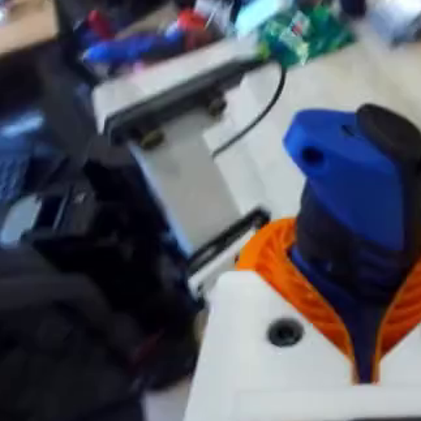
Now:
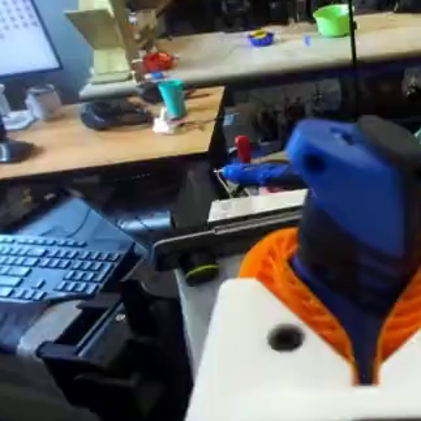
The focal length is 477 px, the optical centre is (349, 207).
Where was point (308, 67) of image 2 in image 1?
out of view
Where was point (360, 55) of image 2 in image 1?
out of view
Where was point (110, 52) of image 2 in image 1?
out of view
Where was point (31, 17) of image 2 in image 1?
out of view
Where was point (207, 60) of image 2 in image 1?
out of view
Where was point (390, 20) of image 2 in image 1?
out of view
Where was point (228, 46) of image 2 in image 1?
out of view
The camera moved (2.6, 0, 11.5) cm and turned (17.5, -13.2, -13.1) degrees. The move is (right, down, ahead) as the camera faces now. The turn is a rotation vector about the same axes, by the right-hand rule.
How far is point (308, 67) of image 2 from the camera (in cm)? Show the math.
Match in image 1: out of view, so can't triangulate
Depth by eye ≈ 189.9 cm
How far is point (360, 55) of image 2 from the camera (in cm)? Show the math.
Match in image 1: out of view, so can't triangulate
Depth by eye ≈ 194.4 cm
